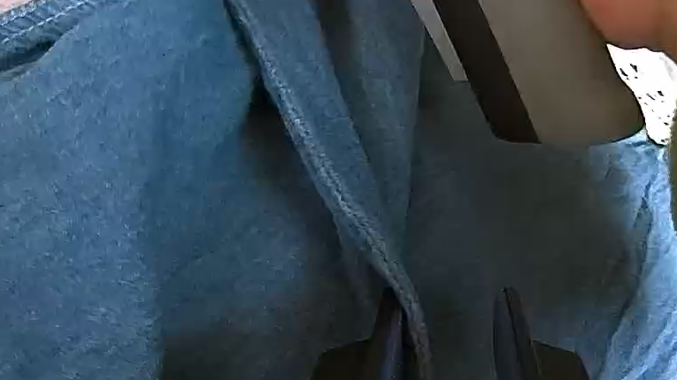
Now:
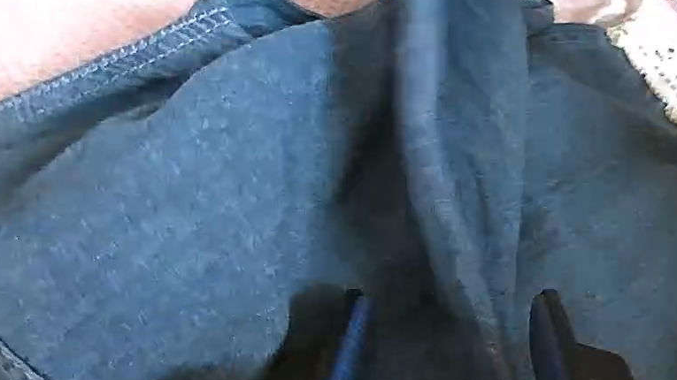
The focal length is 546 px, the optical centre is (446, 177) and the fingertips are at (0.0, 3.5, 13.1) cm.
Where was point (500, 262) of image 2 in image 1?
[395, 232]
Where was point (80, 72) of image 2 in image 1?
out of view
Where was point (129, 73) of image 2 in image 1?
[19, 36]
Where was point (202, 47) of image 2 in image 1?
[87, 9]
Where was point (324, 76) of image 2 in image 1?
[212, 35]
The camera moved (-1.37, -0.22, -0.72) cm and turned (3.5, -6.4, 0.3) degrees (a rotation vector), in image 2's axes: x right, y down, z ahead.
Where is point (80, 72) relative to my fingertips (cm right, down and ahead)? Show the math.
In image 1: out of view, so can't triangulate
Depth by eye ≈ 12.1 cm
Right of the camera ≈ -9.9 cm
Down from the camera ≈ -2.8 cm
Offset = (right, down, depth) - fingertips = (-9.9, -2.8, 12.1) - (0.0, 3.5, 13.1) = (-9.9, -6.3, -1.0) cm
Would the fingertips close on that exact spot? no
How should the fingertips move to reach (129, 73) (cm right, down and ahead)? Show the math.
In image 1: (19, 36)
Lens distortion: too large to triangulate
Depth by eye ≈ 12.8 cm
Right of the camera ≈ -8.6 cm
Down from the camera ≈ -2.8 cm
Offset = (right, down, depth) - fingertips = (-8.6, -2.8, 12.8) - (0.0, 3.5, 13.1) = (-8.6, -6.3, -0.3) cm
Would the fingertips close on that exact spot? no
